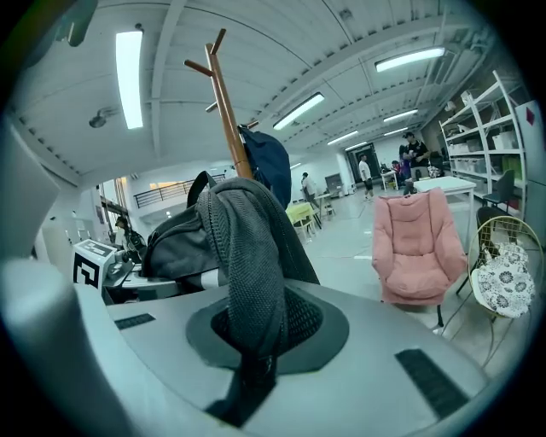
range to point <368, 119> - 3268 mm
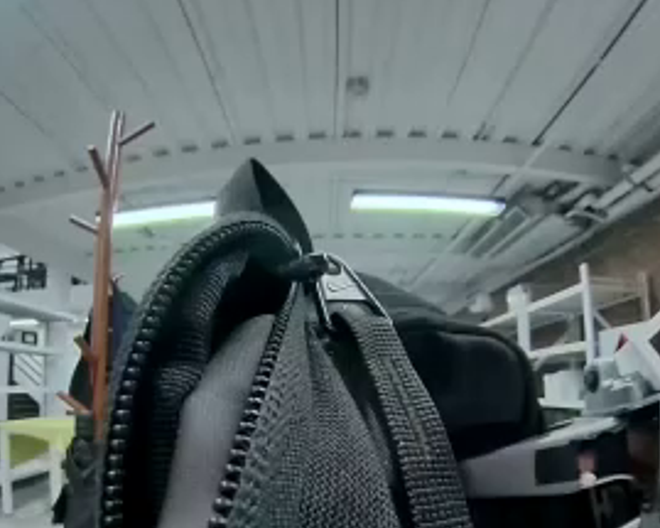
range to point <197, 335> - 80 mm
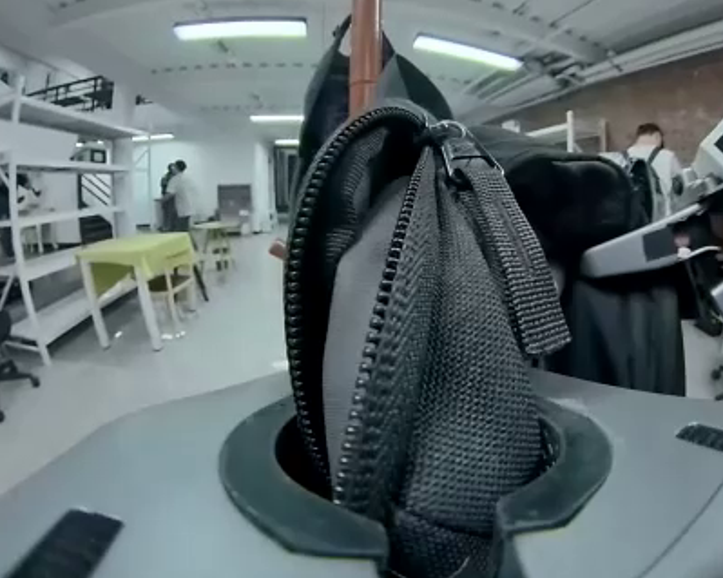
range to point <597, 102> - 1979 mm
